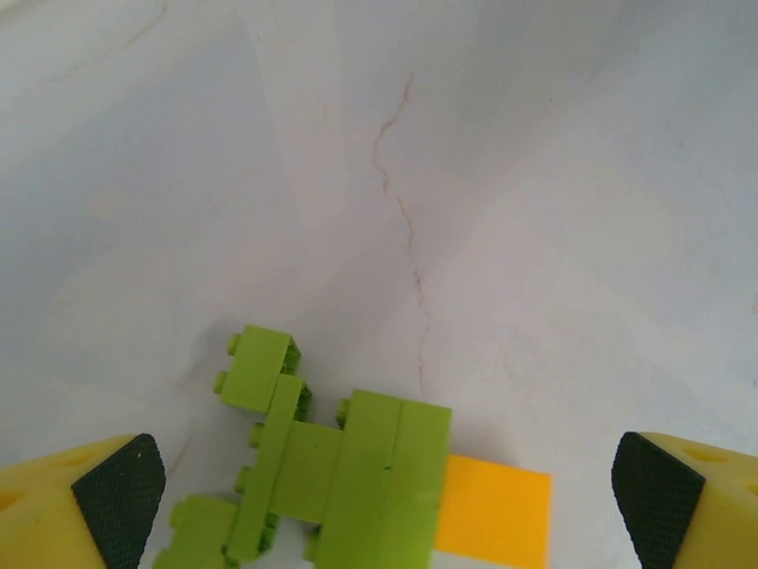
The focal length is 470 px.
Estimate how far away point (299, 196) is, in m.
0.245
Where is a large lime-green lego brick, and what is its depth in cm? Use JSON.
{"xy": [303, 480], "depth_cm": 16.4}
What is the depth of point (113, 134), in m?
0.258
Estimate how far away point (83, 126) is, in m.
0.260
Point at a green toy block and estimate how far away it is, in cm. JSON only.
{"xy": [264, 352], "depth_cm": 18.2}
